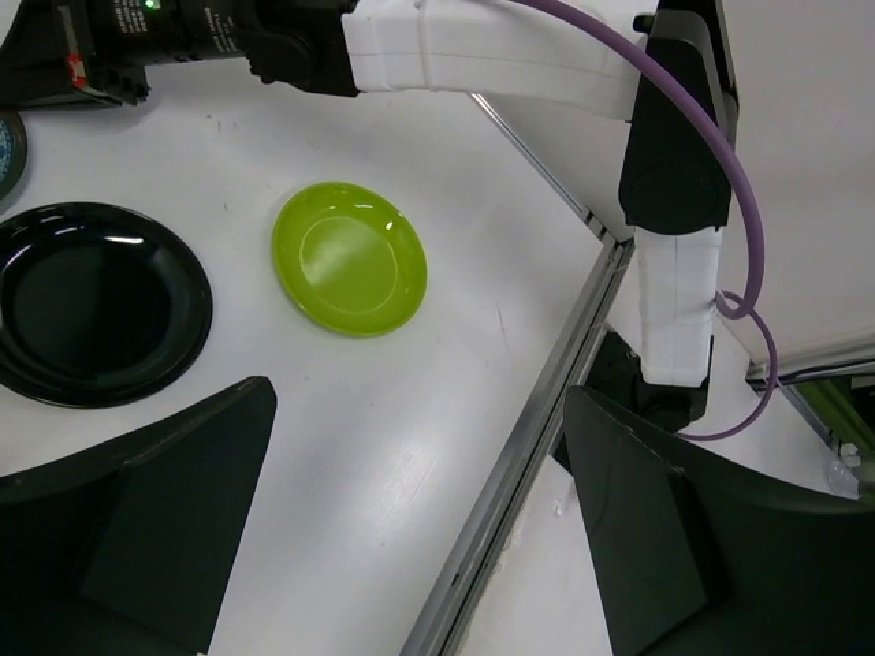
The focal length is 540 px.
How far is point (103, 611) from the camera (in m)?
0.078
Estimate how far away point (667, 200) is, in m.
0.319
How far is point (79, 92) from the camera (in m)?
0.362
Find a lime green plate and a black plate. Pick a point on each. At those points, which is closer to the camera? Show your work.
Lime green plate: pixel (347, 252), depth ≈ 50.1 cm
Black plate: pixel (107, 299), depth ≈ 37.9 cm
Comparison: 37.9 < 50.1
Closer to the camera: black plate
